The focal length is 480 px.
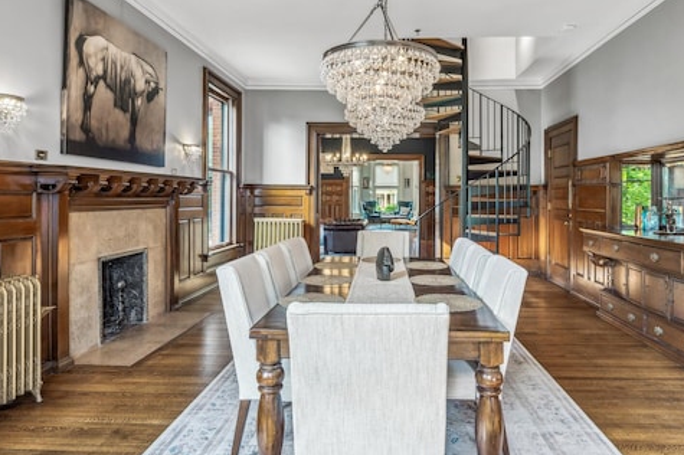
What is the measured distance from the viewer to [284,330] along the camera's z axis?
6.03ft

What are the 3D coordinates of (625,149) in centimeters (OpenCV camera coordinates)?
(274, -76, 441)

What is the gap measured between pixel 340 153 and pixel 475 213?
643 cm

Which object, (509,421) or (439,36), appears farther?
(439,36)

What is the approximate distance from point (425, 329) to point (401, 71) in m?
1.97

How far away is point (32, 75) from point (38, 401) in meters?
1.97

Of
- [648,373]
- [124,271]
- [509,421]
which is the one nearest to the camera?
[509,421]

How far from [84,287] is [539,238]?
560cm

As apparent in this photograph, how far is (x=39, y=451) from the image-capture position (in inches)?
95.3

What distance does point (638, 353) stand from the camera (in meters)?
3.53

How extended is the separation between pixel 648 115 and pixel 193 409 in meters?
4.23

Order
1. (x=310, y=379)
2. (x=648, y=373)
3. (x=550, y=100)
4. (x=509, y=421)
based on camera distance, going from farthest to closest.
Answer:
(x=550, y=100) → (x=648, y=373) → (x=509, y=421) → (x=310, y=379)

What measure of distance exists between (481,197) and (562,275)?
1483 millimetres

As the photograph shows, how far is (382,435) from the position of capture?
1.60 m

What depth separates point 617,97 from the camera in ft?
14.9

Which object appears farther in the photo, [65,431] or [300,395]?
[65,431]

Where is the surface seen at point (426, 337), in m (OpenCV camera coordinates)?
(0.26, 0.33, 1.46)

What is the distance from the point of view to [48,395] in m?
3.06

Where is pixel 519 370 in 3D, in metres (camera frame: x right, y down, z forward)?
(1.21, 0.97, 3.24)

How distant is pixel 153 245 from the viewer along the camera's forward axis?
15.7ft

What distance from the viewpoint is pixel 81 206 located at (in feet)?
11.9

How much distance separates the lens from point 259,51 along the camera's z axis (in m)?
5.64

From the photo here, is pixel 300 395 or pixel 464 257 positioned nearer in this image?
pixel 300 395
